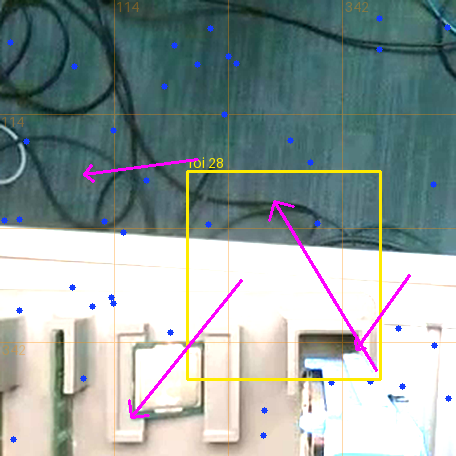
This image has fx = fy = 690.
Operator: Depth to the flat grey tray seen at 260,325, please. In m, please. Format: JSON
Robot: {"result_m": 0.355}
